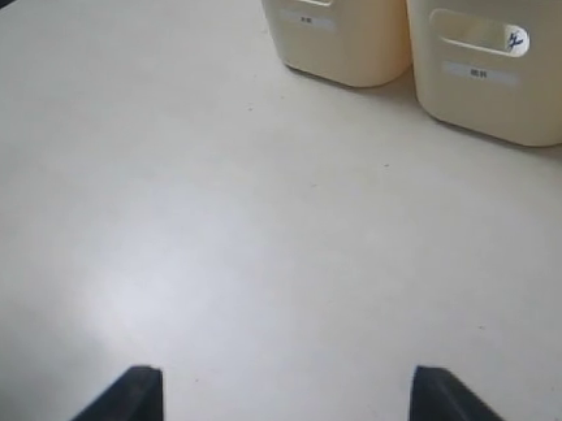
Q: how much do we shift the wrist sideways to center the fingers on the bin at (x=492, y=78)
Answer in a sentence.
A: The lateral shift required before the jaws line up with the bin at (x=492, y=78) is 162 millimeters right.
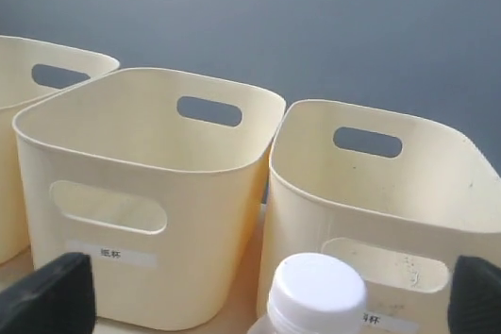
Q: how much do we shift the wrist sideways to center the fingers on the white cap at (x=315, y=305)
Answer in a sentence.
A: The lateral shift required before the jaws line up with the white cap at (x=315, y=305) is 15 millimeters right.
